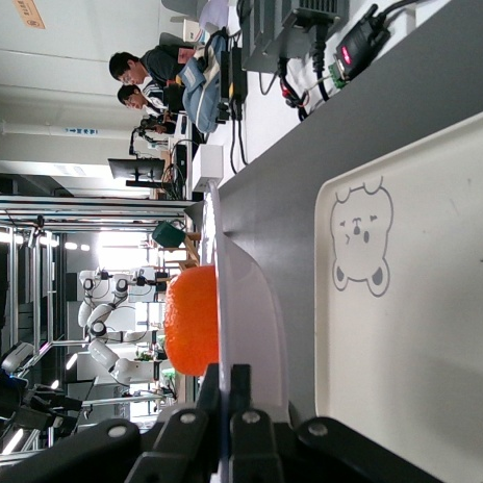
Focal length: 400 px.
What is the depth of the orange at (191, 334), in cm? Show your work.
True size ≈ 6.0 cm
Edges: (189, 268), (193, 375)
Size in the image = sqrt((193 - 189)^2 + (375 - 268)^2) = 107 px
Distance from the camera = focal length * true size / size in the image = 400 * 6.0 / 107 = 22.4 cm
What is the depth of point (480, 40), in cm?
23.7
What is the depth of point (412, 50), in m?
0.299
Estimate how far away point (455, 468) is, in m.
0.248
